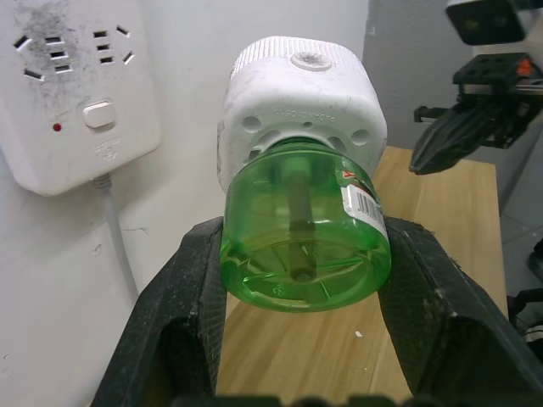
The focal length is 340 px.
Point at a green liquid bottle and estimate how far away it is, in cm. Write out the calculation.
Position in the image: (306, 249)
Edges: (224, 224), (383, 224)
Apparent size = 383 - 224 = 159 px
Physical size ~ 3.7 cm
Depth = focal length * physical size / apparent size = 340 * 3.7 / 159 = 7.9 cm
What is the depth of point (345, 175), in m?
0.082
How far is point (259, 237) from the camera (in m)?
0.071
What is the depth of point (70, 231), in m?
0.224
